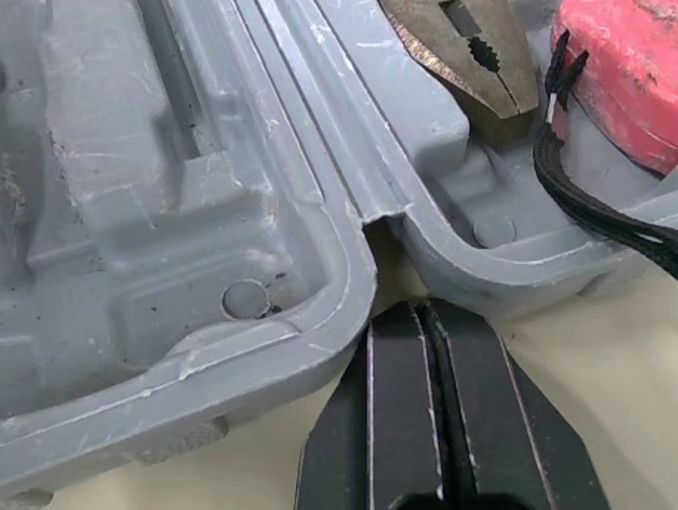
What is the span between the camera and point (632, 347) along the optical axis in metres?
0.102

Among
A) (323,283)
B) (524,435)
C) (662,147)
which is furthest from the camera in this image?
(662,147)

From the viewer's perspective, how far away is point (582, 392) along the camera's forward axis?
9.8 cm

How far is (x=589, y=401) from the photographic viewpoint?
3.82 inches

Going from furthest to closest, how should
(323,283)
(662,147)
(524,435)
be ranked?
(662,147) → (323,283) → (524,435)

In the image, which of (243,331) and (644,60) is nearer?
(243,331)

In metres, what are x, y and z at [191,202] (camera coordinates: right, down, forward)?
(-0.024, -0.009, 0.098)

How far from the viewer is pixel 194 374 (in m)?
0.073

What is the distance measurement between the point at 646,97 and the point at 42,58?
0.365 feet

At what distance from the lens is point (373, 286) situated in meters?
0.080

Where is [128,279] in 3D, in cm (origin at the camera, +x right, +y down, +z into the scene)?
(-3.6, 0.4, 10.0)

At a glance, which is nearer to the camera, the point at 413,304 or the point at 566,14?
the point at 413,304

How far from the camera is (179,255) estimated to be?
101mm

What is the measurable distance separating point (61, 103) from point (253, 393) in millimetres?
66

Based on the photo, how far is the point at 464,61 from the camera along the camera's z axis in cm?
11.3

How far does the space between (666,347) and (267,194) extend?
0.077 meters

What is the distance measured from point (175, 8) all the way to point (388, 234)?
6.6 centimetres

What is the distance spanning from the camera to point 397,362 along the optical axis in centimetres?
7.5

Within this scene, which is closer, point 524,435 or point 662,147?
point 524,435

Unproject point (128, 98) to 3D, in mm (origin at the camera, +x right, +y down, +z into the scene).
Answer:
(-37, -28, 106)

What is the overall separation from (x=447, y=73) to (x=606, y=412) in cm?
6.8

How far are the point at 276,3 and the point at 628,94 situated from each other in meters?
0.071

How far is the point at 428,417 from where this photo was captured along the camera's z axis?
65 millimetres
